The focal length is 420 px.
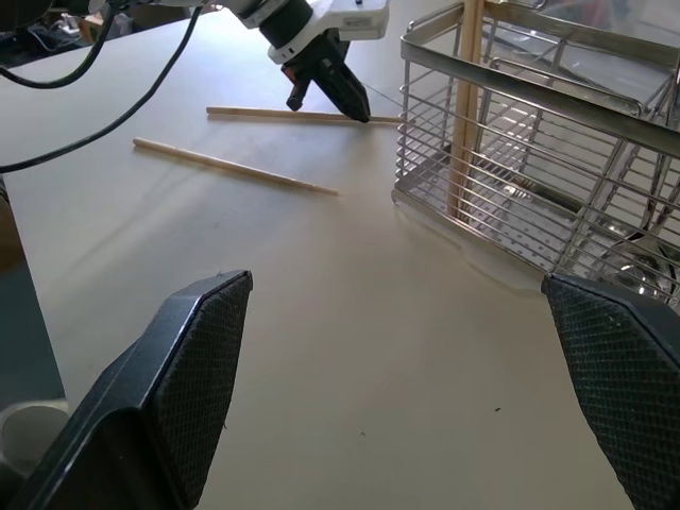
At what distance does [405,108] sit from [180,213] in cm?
21.5

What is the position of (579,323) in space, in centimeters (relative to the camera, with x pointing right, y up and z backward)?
(5.0, -1.4, -8.5)

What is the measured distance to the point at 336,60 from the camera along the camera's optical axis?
0.40 meters

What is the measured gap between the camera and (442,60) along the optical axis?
0.804 feet

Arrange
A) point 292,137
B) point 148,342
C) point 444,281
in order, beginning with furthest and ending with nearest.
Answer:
point 292,137, point 444,281, point 148,342

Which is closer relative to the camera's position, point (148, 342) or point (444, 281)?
point (148, 342)

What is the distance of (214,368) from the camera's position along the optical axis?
7.6 cm

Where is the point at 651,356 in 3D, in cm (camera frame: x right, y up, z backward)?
(4.9, -1.6, -6.4)

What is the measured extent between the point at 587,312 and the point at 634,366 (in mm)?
16

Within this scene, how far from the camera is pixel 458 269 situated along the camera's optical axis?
316 mm

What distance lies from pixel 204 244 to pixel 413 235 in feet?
0.57

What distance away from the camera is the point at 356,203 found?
37.2 centimetres

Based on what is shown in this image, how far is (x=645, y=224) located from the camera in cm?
26.1

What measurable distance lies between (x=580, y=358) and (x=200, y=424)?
0.07m

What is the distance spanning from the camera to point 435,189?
36.7cm

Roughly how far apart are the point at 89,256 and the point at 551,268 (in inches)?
14.15

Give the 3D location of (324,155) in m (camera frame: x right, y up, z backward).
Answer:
(-0.011, 0.100, -0.419)

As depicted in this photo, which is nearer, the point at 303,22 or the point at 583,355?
the point at 583,355

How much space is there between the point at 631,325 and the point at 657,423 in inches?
0.60

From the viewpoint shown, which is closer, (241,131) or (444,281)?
(444,281)

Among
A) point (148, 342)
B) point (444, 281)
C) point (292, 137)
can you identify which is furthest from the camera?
point (292, 137)

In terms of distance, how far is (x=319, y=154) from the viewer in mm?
421

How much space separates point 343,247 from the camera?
1.108 feet
